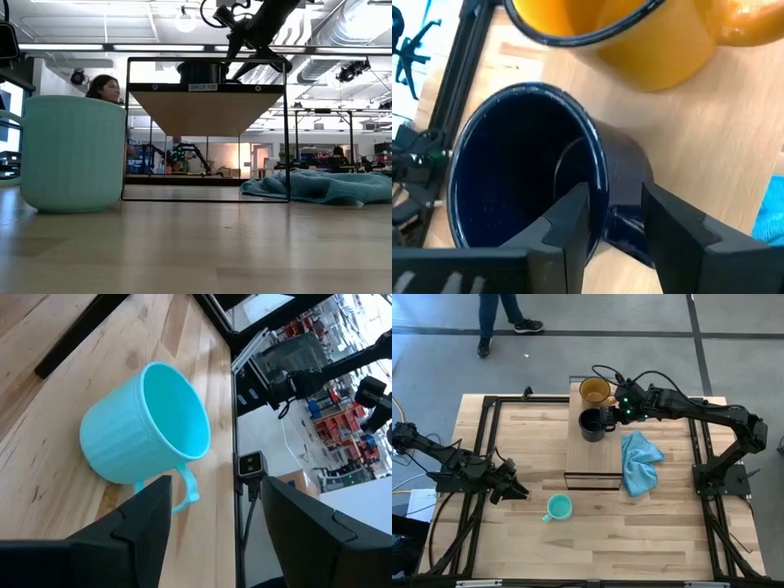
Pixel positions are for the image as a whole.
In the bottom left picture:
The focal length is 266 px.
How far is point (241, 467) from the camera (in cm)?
47.8
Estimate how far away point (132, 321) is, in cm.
39.0
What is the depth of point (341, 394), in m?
4.300
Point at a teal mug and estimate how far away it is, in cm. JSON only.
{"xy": [143, 424], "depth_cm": 18.7}
